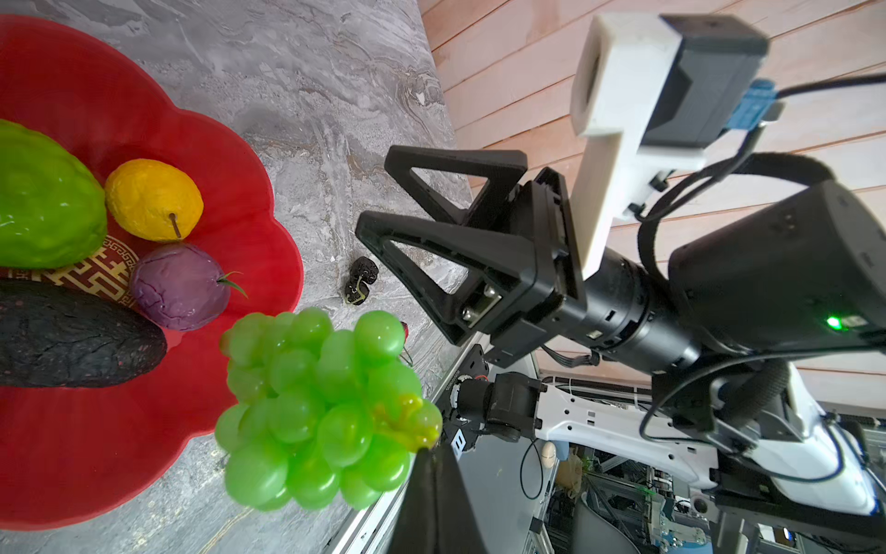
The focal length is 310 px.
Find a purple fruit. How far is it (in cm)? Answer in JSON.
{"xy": [180, 289], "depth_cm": 20.4}
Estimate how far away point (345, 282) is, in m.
0.372
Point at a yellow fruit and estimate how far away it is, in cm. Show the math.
Position in the image: (149, 191)
Edges: (139, 237), (165, 164)
Size in the image = √((165 - 139)² + (237 - 164)²) = 77 px
Physical size ≈ 4.8 cm
Distance = focal length · physical size / size in the image = 310 · 4.8 / 77 = 19.3 cm
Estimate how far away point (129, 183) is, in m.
0.193
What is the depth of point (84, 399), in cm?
19.5
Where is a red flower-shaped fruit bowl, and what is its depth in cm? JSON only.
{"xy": [87, 443], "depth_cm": 18.4}
